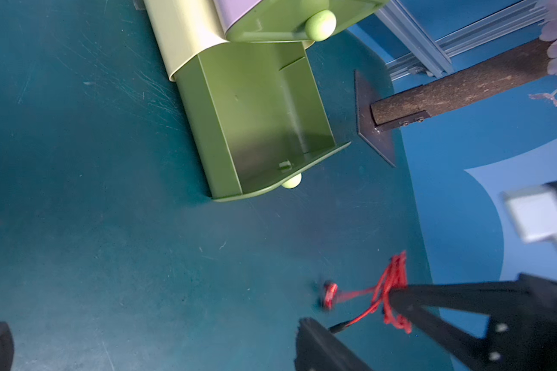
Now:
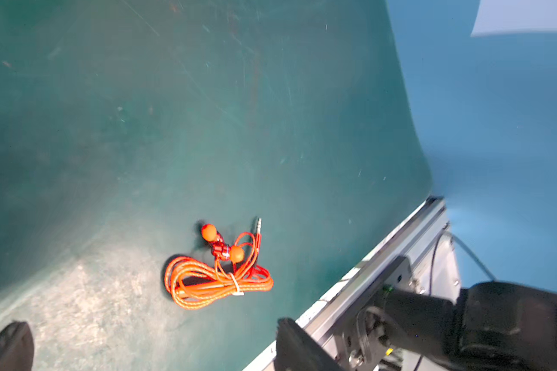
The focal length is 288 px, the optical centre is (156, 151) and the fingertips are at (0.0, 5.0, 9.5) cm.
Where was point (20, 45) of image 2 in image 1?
[210, 239]
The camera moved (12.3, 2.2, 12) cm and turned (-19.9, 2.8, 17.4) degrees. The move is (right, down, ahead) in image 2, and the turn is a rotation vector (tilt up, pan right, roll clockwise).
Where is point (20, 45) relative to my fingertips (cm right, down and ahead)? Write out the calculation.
Match in image 1: (210, 239)
Lens distortion: small
Without the rotation = (210, 239) rotated by (19.9, -2.8, -17.4) degrees = (202, 120)
Disparity in x = 202 - 20 = 182 px
Pixels from centre = 202 - 156 = 46 px
Depth = (focal length × move right - pixels from centre × move ahead) / disparity = (288 × 12.3 - 46 × 12) / 182 = (3542.4 - 552) / 182 = 2990.4 / 182 = 16.4 cm
Right of the camera ≈ -7.7 cm
Down from the camera ≈ -5.7 cm
Offset = (right, down, depth) - fingertips = (-7.7, -5.7, 16.4) - (0.0, 5.0, 9.5) = (-7.7, -10.7, 6.9) cm
Is that point where the fingertips would close? no
